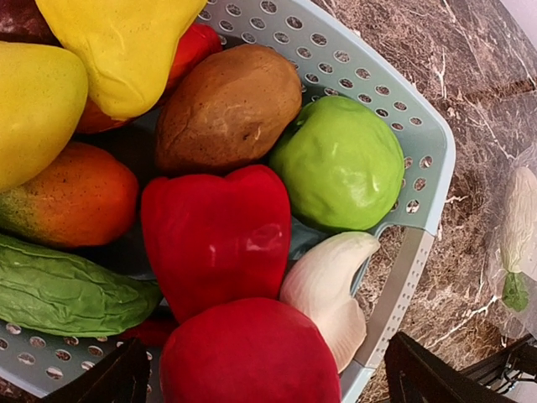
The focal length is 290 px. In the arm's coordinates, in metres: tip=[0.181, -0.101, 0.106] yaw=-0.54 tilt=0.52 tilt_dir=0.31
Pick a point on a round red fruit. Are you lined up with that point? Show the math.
Round red fruit: at (248, 353)
Spot straight below the gripper: (268, 355)
Gap right in the image ≈ -0.007 m
Gap up in the image ≈ 0.002 m
Image right, in the arm's axes = (cos(yaw), sin(yaw)) = (cos(-0.54), sin(-0.54)) = (0.858, -0.514)
Image up, in the arm's axes = (-sin(yaw), cos(yaw)) = (0.514, 0.858)
Move = gap right × image right + gap up × image up = -0.007 × (0.858, -0.514) + 0.002 × (0.514, 0.858) = (-0.005, 0.005) m
Goal = tip + move = (0.181, -0.101) + (-0.005, 0.005) = (0.176, -0.096) m
Length of the move = √((-0.005)² + 0.005²) = 0.007 m
Lined up (within 0.02 m)? 0.007 < 0.02, so yes
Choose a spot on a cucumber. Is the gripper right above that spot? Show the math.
Cucumber: at (67, 290)
Spot straight below the gripper: (268, 355)
Gap right in the image ≈ -0.077 m
Gap up in the image ≈ 0.018 m
Image right, in the arm's axes = (cos(yaw), sin(yaw)) = (cos(-0.54), sin(-0.54)) = (0.858, -0.514)
Image up, in the arm's axes = (-sin(yaw), cos(yaw)) = (0.514, 0.858)
Move = gap right × image right + gap up × image up = -0.077 × (0.858, -0.514) + 0.018 × (0.514, 0.858) = (-0.057, 0.055) m
Goal = tip + move = (0.181, -0.101) + (-0.057, 0.055) = (0.124, -0.046) m
Length of the move = √((-0.057)² + 0.055²) = 0.079 m
Lined up (within 0.02 m)? 0.079 ≥ 0.02, so no
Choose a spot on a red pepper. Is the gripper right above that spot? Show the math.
Red pepper: at (214, 234)
Spot straight below the gripper: (268, 355)
Gap right in the image ≈ -0.012 m
Gap up in the image ≈ 0.041 m
Image right, in the arm's axes = (cos(yaw), sin(yaw)) = (cos(-0.54), sin(-0.54)) = (0.858, -0.514)
Image up, in the arm's axes = (-sin(yaw), cos(yaw)) = (0.514, 0.858)
Move = gap right × image right + gap up × image up = -0.012 × (0.858, -0.514) + 0.041 × (0.514, 0.858) = (0.011, 0.041) m
Goal = tip + move = (0.181, -0.101) + (0.011, 0.041) = (0.192, -0.060) m
Length of the move = √(0.011² + 0.041²) = 0.042 m
Lined up (within 0.02 m)? 0.042 ≥ 0.02, so no
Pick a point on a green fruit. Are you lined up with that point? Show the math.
Green fruit: at (339, 163)
Spot straight below the gripper: (268, 355)
Gap right in the image ≈ 0.048 m
Gap up in the image ≈ 0.070 m
Image right, in the arm's axes = (cos(yaw), sin(yaw)) = (cos(-0.54), sin(-0.54)) = (0.858, -0.514)
Image up, in the arm's axes = (-sin(yaw), cos(yaw)) = (0.514, 0.858)
Move = gap right × image right + gap up × image up = 0.048 × (0.858, -0.514) + 0.070 × (0.514, 0.858) = (0.077, 0.035) m
Goal = tip + move = (0.181, -0.101) + (0.077, 0.035) = (0.258, -0.066) m
Length of the move = √(0.077² + 0.035²) = 0.085 m
Lined up (within 0.02 m)? 0.085 ≥ 0.02, so no
